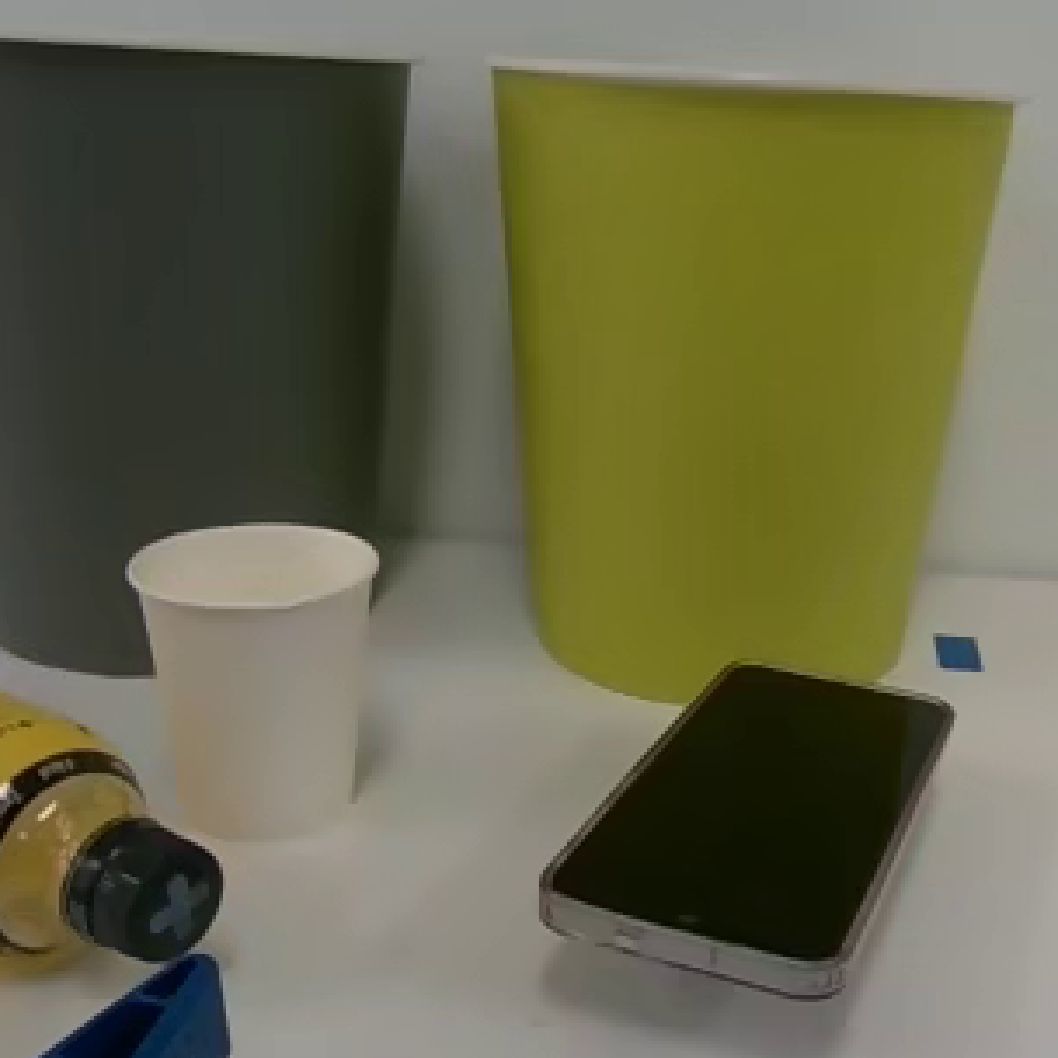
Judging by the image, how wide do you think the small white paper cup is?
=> approximately 61 millimetres
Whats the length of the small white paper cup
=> approximately 100 millimetres
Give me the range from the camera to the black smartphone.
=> approximately 374 millimetres
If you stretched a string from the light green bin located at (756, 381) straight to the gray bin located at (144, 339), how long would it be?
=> approximately 210 millimetres
